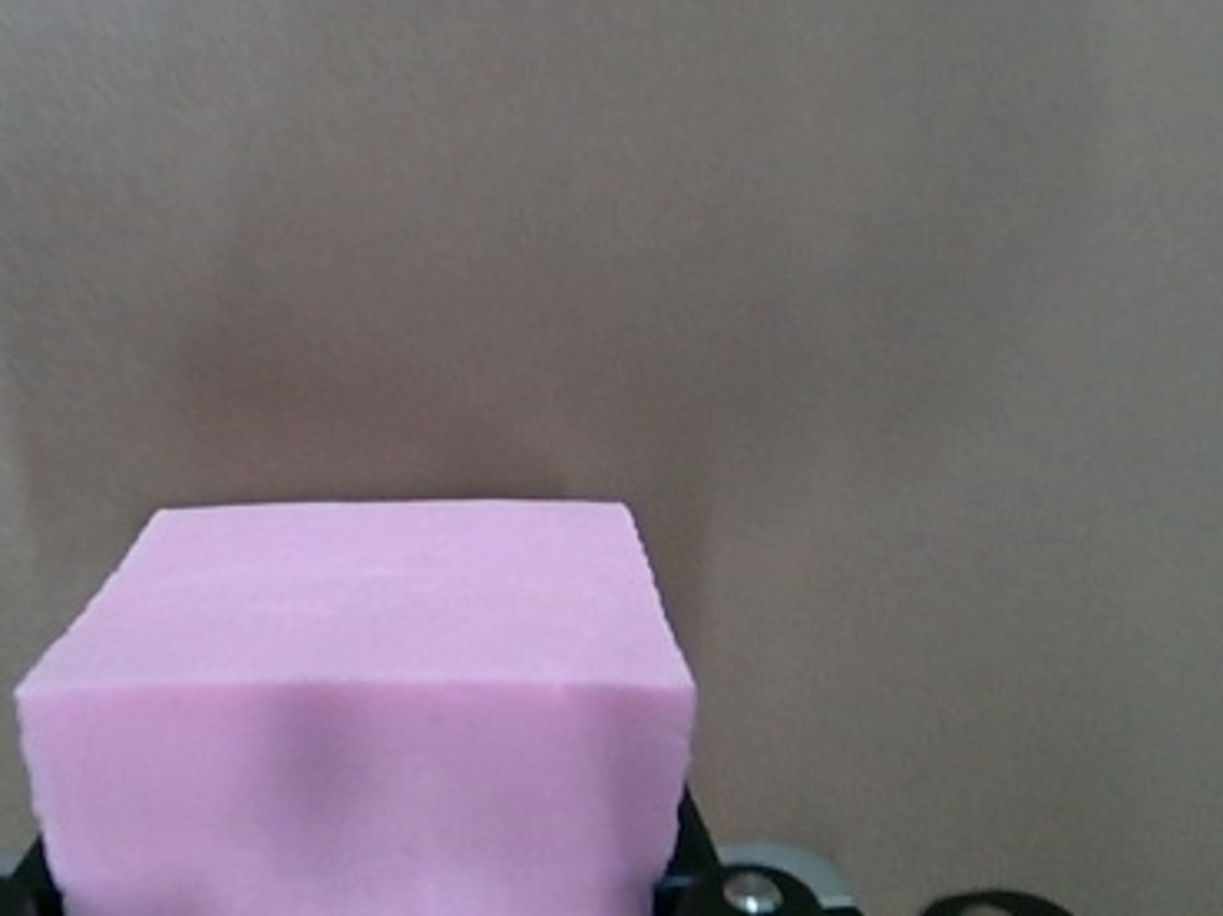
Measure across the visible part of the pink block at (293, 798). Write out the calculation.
True size: about 5.9 cm
Edge pixels: (34, 798), (675, 798)
Size in the image = 675 - 34 = 641 px
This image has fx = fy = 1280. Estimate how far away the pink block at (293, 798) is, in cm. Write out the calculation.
Depth = focal length * true size / size in the image = 1280 * 5.9 / 641 = 11.8 cm
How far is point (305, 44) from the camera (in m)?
0.164
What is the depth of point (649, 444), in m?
0.176
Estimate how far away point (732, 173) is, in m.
0.171
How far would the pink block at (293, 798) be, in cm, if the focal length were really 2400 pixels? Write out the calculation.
Depth = focal length * true size / size in the image = 2400 * 5.9 / 641 = 22.1 cm
